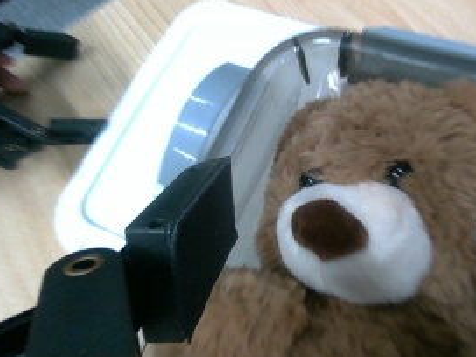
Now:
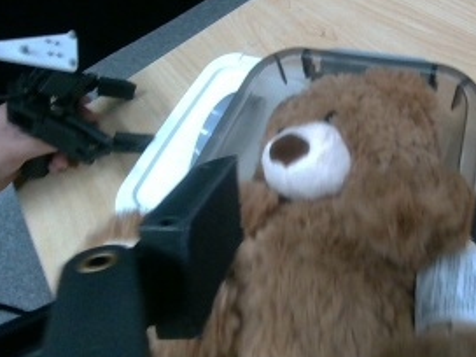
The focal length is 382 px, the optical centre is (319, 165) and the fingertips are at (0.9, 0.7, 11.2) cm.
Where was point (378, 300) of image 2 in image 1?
out of view
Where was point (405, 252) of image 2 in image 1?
out of view
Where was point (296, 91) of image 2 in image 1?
[325, 96]
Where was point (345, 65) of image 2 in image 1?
[410, 66]
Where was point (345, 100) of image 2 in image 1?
[424, 144]
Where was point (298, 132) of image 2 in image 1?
[345, 201]
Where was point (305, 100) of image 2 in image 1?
[351, 132]
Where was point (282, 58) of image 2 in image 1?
[306, 43]
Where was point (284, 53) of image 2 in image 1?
[309, 35]
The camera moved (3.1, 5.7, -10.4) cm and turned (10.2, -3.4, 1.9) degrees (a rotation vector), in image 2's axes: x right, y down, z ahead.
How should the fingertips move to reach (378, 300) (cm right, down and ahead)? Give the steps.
Match in image 1: out of view, so can't triangulate
Estimated depth ≈ 18.3 cm
Right of the camera = (x − centre x) × depth / focal length = (378 − 319) × 18.3 / 382 = 2.8 cm
Down from the camera = (y − centre y) × depth / focal length = (300 − 165) × 18.3 / 382 = 6.5 cm
Offset = (right, down, depth) − fingertips = (2.8, 6.5, 18.3) − (0.9, 0.7, 11.2) = (1.9, 5.8, 7.1) cm
Between the fingers? no
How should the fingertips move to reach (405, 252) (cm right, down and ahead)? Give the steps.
Match in image 1: out of view, so can't triangulate
Estimated depth ≈ 19.0 cm
Right of the camera = (x − centre x) × depth / focal length = (405 − 319) × 19.0 / 382 = 4.3 cm
Down from the camera = (y − centre y) × depth / focal length = (252 − 165) × 19.0 / 382 = 4.3 cm
Offset = (right, down, depth) − fingertips = (4.3, 4.3, 19.0) − (0.9, 0.7, 11.2) = (3.4, 3.6, 7.8) cm
Between the fingers? no
